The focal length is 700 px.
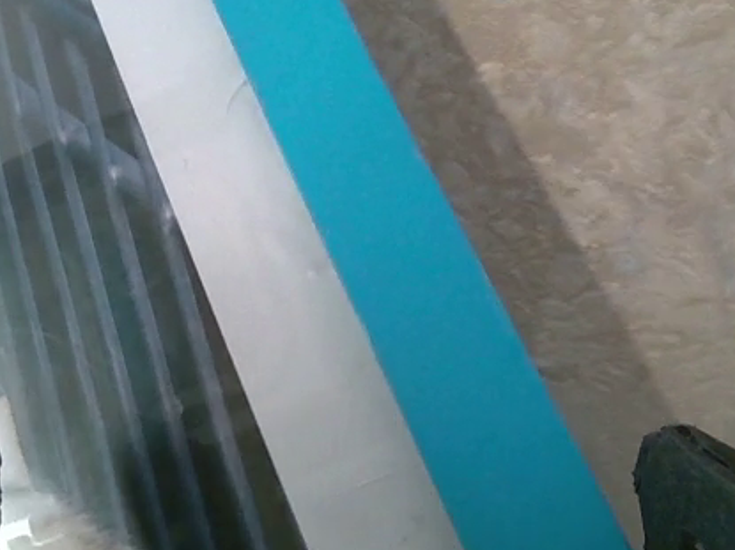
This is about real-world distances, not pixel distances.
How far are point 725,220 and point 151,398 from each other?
0.322 feet

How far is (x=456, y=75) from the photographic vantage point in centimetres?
12.6

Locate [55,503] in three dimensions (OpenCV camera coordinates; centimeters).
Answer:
(-5.3, 3.9, 11.6)

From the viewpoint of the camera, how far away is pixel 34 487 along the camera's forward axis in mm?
116

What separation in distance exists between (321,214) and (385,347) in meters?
0.023

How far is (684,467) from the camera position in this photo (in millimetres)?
87

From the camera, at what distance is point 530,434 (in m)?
0.101

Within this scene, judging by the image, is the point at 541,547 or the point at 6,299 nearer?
the point at 541,547

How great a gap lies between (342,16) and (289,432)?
69 mm

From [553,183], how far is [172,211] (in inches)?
2.60

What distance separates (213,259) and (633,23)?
3.31 inches

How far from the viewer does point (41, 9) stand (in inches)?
5.16

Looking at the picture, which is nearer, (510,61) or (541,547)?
(541,547)

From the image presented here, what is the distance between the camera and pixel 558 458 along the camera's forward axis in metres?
0.100

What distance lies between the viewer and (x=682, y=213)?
0.116 meters

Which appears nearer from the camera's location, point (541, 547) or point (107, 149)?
point (541, 547)

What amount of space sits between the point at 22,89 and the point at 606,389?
0.392ft

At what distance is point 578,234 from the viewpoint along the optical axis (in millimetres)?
118

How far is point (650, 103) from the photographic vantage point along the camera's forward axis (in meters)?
0.120

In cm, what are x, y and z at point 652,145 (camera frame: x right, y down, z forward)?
(4.8, -2.2, 11.9)

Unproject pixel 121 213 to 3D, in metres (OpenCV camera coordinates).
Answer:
(-0.044, -0.011, 0.121)
